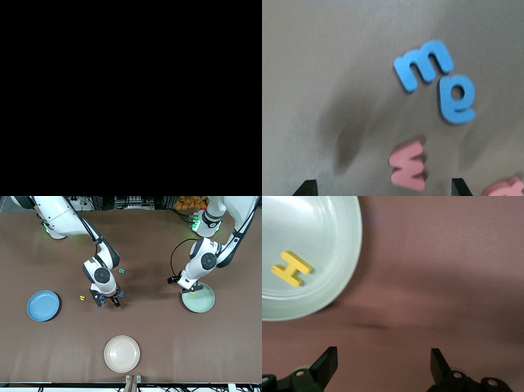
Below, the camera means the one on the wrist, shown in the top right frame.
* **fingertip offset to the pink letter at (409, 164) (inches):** right by 0.7, up by 0.5, forward by 0.2
